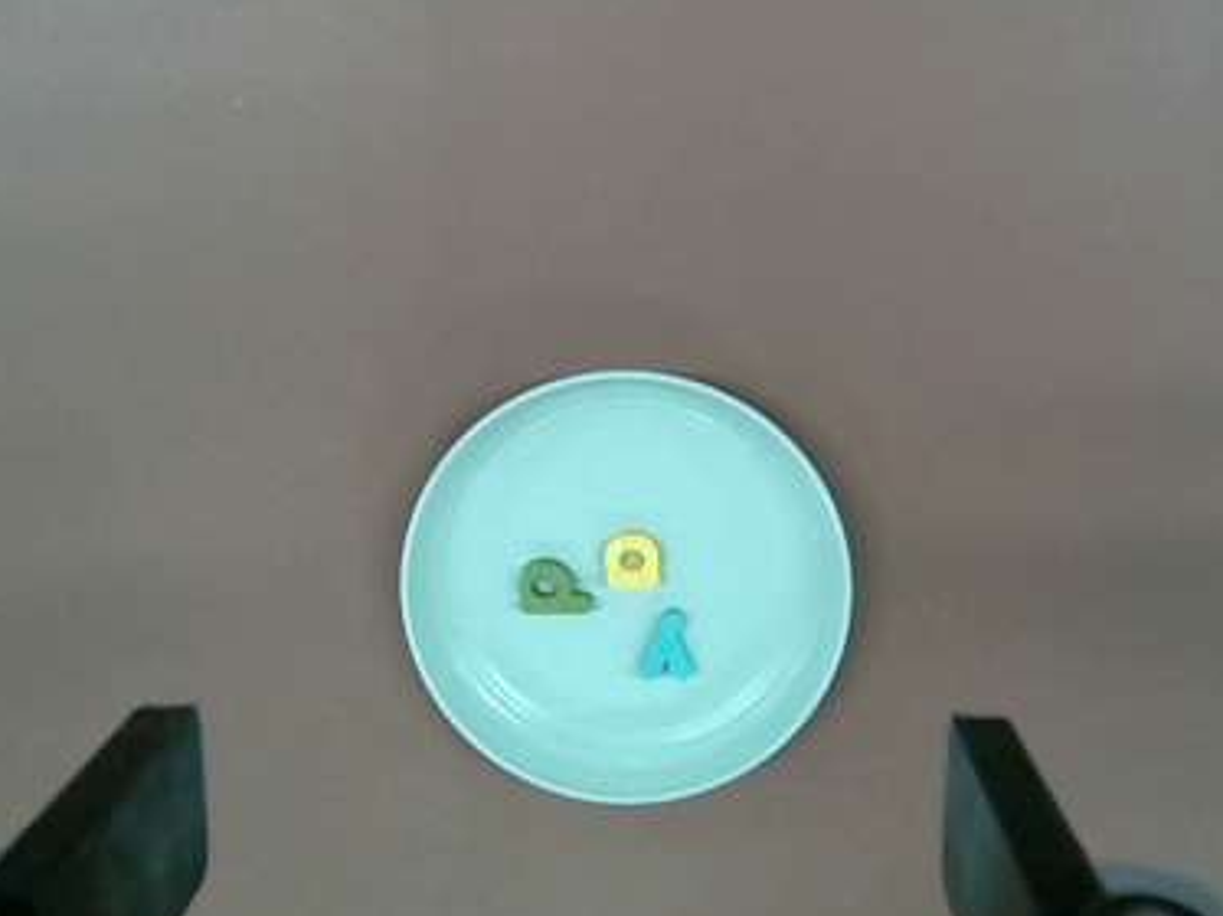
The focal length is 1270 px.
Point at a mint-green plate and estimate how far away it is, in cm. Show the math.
Pixel: (583, 459)
Endpoints: (403, 588), (848, 588)
Apparent size = 848 − 403 = 445 px
Actual size ≈ 19.7 cm
Depth = focal length × actual size ÷ apparent size = 1270 × 19.7 ÷ 445 = 56.2 cm
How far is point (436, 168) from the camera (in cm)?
56.1
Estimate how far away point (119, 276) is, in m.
0.57
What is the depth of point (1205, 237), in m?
0.56
